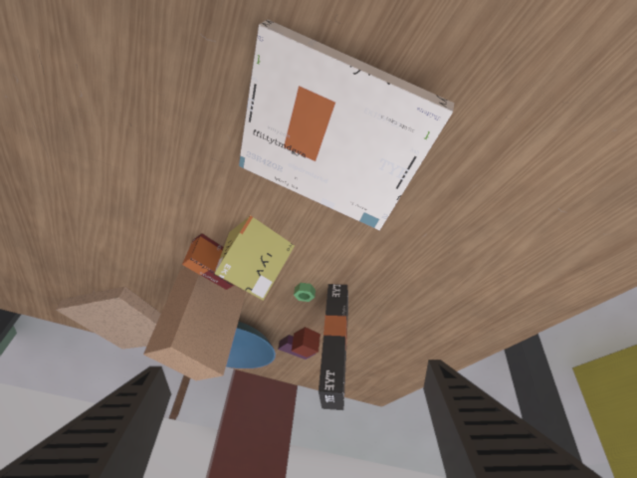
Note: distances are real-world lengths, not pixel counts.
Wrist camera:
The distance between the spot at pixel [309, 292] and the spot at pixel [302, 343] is 5 inches.
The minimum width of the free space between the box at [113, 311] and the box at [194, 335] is 5 inches.
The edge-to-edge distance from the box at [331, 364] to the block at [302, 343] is 3 inches.
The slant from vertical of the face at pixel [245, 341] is 88 degrees.
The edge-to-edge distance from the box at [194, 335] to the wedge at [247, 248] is 3 inches.
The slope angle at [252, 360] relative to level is 49 degrees.
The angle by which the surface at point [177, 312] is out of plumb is 0 degrees.
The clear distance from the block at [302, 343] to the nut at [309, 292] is 4 inches.
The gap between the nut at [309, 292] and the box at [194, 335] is 3 inches.
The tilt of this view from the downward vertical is 48 degrees.
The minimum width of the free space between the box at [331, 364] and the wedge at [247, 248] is 3 inches.
